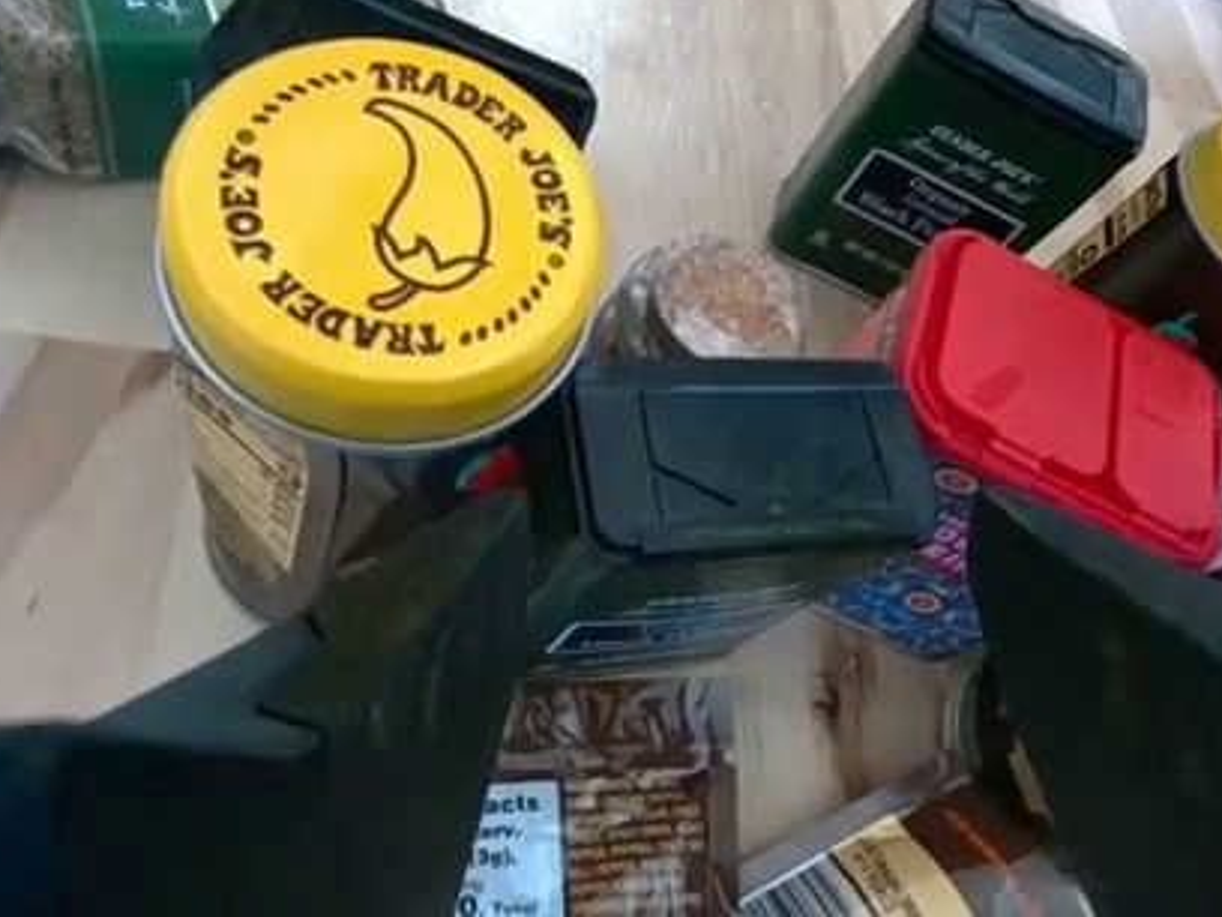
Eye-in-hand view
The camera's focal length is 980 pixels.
If a robot told to pick up whichever of the yellow-lidded jar at column 381, row 229 or the brown packet at column 606, row 825 is on the left grabbed the wrong one, which did it grab? -> the brown packet
Calling sorted(objects, key=lambda o: o.y) on pixel coordinates with y pointing down, which is first, the yellow-lidded jar at column 381, row 229 or the green-lidded jar at column 28, row 28? -> the green-lidded jar
Scanning the photo bottom row first and moving up, which gets encountered earlier, the brown packet at column 606, row 825 or the green-lidded jar at column 28, row 28? -> the brown packet
If this photo is mirrored horizontally, which side of the brown packet at column 606, row 825 will the green-lidded jar at column 28, row 28 be on, left or right? -> right
Slicing the image top to bottom at a point between the yellow-lidded jar at column 381, row 229 and the green-lidded jar at column 28, row 28, would the yellow-lidded jar at column 381, row 229 be in the left or right half? -> right
Towing the yellow-lidded jar at column 381, row 229 and the green-lidded jar at column 28, row 28 away from the lens together, is the yellow-lidded jar at column 381, row 229 the trailing one? -> yes
